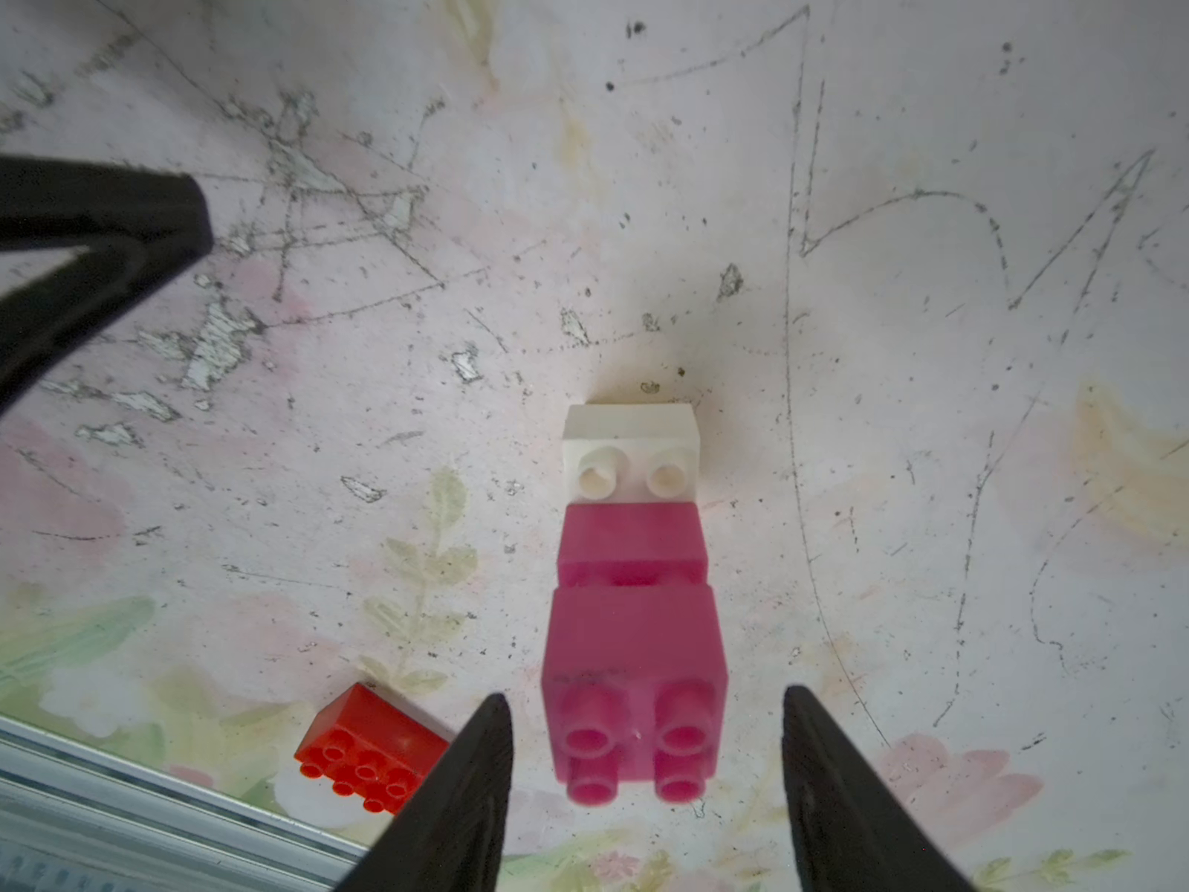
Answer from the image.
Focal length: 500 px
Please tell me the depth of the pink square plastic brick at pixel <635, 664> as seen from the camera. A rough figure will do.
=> Around 3 in.
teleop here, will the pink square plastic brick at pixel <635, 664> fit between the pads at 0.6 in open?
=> No.
